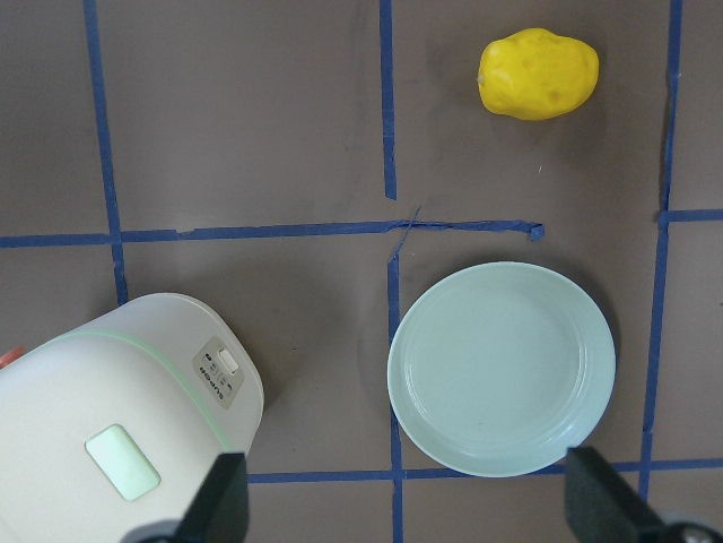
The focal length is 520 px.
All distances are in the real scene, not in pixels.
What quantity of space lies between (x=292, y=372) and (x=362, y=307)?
9.1cm

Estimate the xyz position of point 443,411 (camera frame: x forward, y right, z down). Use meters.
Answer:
(0.484, 0.070, 0.133)

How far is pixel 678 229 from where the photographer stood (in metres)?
0.459

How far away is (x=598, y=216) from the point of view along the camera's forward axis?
457 millimetres

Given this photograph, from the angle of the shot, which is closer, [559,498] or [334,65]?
[334,65]

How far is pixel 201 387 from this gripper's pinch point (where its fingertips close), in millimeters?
223

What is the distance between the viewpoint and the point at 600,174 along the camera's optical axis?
45.0cm

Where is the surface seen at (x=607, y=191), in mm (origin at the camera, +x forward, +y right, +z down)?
(453, 207, -66)

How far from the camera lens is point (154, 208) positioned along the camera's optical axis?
0.458 m

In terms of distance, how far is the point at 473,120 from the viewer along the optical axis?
44.2 cm

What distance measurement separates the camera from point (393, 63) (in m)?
0.434

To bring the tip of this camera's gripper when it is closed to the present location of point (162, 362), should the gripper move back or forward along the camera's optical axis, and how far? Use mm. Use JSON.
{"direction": "forward", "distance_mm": 164}

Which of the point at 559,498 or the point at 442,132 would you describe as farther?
the point at 559,498

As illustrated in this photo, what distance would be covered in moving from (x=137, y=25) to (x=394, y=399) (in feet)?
1.262

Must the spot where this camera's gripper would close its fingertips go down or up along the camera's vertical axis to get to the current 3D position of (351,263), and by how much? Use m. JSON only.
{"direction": "up", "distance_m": 0.064}

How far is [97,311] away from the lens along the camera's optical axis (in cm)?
47.7

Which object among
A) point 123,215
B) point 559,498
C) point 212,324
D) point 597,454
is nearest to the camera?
point 597,454

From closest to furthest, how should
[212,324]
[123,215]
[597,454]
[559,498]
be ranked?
1. [597,454]
2. [212,324]
3. [123,215]
4. [559,498]

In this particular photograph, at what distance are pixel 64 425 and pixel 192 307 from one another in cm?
14.7

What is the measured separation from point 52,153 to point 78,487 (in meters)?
0.288

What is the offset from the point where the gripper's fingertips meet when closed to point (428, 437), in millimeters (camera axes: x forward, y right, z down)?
(320, 45, 95)

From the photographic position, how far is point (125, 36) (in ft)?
1.411

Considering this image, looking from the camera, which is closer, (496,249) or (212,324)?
(212,324)

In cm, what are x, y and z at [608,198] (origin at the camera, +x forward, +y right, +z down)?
(45.4, 20.9, -6.0)

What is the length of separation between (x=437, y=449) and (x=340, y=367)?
0.383 ft

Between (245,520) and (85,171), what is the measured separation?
1.323 feet

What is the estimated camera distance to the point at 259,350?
483 millimetres
